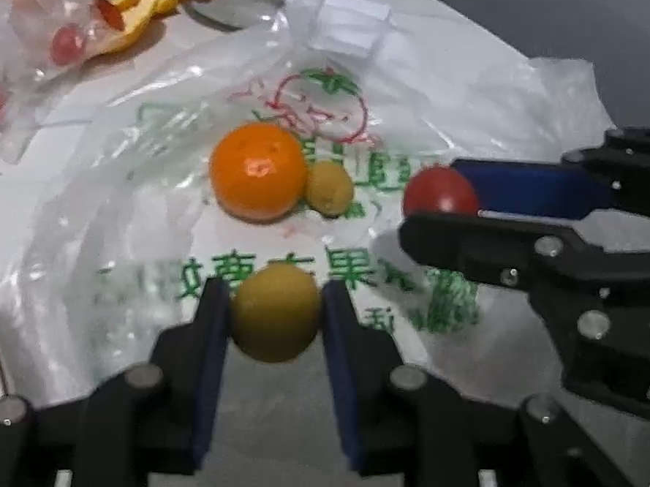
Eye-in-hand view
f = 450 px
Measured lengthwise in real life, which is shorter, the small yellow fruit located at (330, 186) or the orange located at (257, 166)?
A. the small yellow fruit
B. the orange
A.
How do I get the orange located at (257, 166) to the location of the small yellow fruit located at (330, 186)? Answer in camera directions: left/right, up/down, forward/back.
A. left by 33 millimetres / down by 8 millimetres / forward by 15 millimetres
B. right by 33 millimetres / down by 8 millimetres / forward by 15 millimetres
B.
